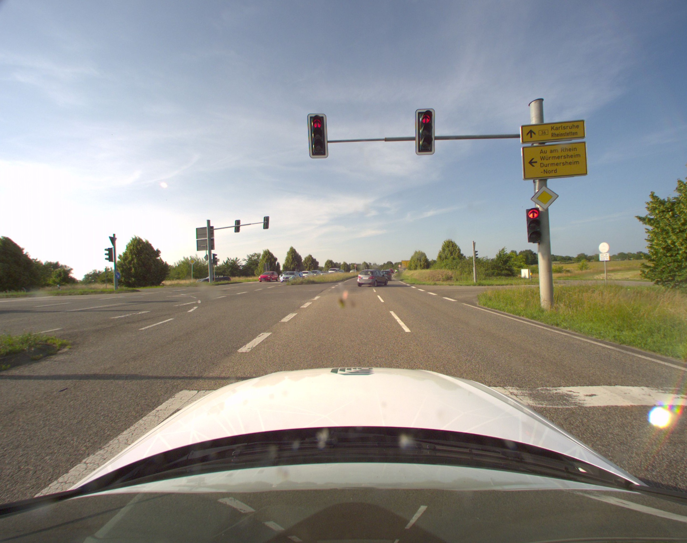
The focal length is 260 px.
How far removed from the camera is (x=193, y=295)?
17358mm

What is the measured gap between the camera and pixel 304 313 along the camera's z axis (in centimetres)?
922

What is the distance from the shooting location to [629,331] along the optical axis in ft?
18.3

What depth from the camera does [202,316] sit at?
8767mm

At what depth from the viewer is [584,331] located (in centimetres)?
601

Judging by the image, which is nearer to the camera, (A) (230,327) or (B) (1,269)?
(A) (230,327)

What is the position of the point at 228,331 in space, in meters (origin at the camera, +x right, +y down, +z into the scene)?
(-3.06, 1.56, 6.57)

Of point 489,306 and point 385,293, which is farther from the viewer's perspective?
point 385,293

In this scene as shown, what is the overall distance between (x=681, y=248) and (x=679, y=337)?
948cm

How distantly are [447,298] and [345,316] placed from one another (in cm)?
742

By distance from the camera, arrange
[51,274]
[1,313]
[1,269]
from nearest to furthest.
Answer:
[1,313] < [1,269] < [51,274]

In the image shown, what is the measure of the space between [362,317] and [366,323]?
92cm

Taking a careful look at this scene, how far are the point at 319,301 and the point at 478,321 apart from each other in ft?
24.7

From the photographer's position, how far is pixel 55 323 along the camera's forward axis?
8015mm

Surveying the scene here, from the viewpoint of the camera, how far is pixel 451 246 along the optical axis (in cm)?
4450

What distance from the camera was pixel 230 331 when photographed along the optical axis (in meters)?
6.58

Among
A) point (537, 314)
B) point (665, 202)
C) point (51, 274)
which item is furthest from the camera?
point (51, 274)

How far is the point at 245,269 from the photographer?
78218 millimetres

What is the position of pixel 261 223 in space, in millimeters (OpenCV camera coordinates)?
(-9566, -5047, 28211)

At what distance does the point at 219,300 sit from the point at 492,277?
26.1 m

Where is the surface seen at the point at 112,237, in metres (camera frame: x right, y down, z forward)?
(-19.21, -2.62, 20.92)

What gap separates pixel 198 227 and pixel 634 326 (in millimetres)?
34122
